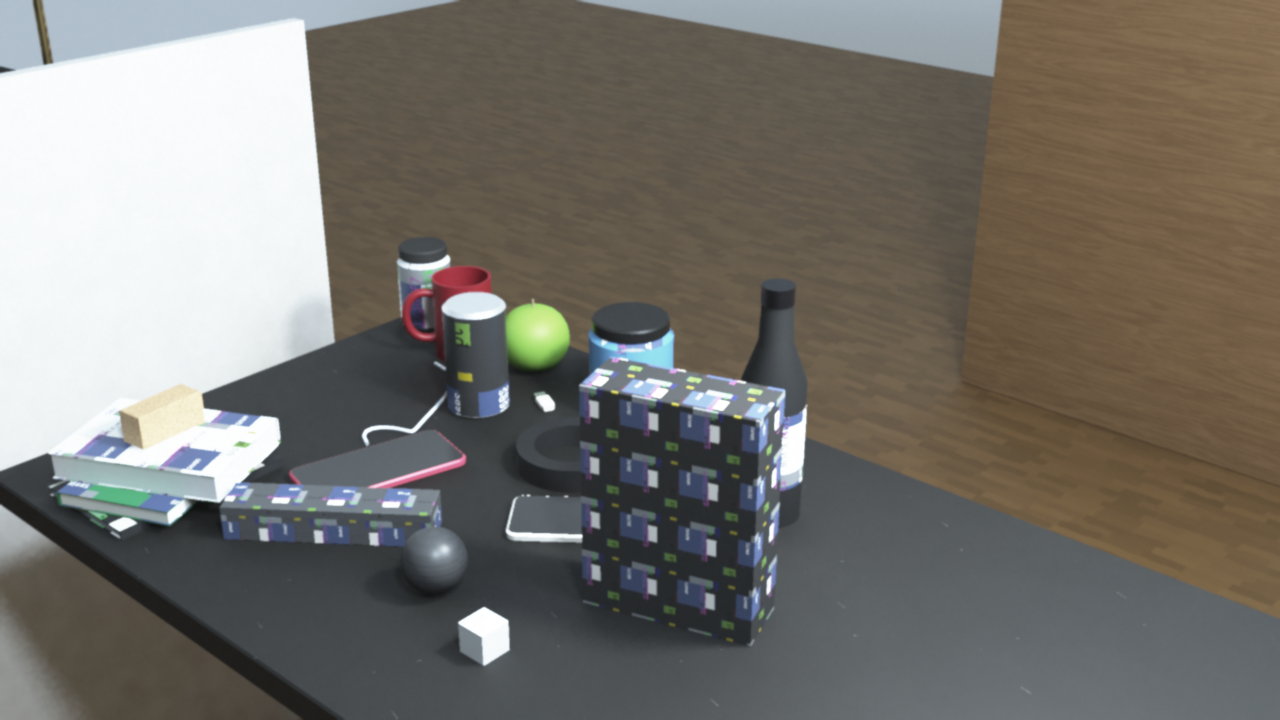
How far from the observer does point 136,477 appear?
1330mm

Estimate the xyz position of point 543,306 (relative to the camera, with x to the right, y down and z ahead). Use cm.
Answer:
(-10.9, -6.0, 161.1)

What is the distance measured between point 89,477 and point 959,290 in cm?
280.9

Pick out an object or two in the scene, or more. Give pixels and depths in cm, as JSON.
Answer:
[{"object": "can", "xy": [476, 355], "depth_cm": 148.3}, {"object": "box", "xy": [680, 497], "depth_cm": 112.9}]

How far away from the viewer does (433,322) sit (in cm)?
171.9

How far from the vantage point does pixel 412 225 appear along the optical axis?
4.229 metres

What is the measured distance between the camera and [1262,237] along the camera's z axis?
271.6 cm

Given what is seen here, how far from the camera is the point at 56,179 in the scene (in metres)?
1.657

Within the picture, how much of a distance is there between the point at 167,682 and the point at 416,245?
761 mm

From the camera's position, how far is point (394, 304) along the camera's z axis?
3688 millimetres

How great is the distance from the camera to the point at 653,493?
113.9cm

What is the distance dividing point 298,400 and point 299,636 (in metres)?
0.438

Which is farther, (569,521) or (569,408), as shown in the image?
(569,408)

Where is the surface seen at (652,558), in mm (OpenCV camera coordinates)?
(10, 162, 1165)

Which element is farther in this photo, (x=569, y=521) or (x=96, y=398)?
(x=96, y=398)

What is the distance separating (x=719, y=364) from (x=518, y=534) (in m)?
2.094

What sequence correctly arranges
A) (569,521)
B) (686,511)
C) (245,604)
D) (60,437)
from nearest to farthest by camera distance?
(686,511) → (245,604) → (569,521) → (60,437)

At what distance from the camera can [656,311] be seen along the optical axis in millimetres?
1503
